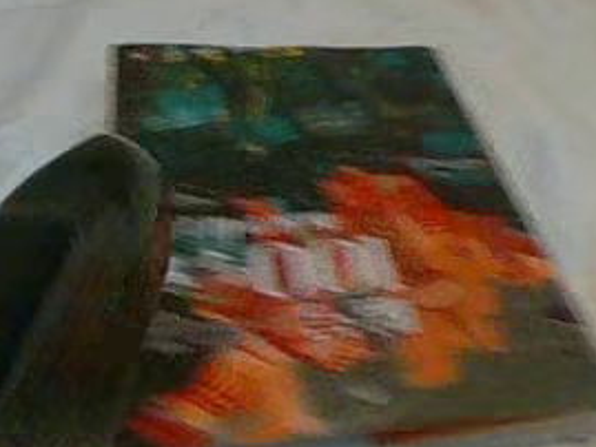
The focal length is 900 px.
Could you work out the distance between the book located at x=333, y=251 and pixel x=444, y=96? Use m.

0.113 m

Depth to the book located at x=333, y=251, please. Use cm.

29.2 cm

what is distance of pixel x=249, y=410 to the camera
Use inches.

9.5 in

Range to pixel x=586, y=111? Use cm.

38.6 cm

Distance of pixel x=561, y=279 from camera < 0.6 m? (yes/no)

Yes

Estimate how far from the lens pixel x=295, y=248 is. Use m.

0.293 m

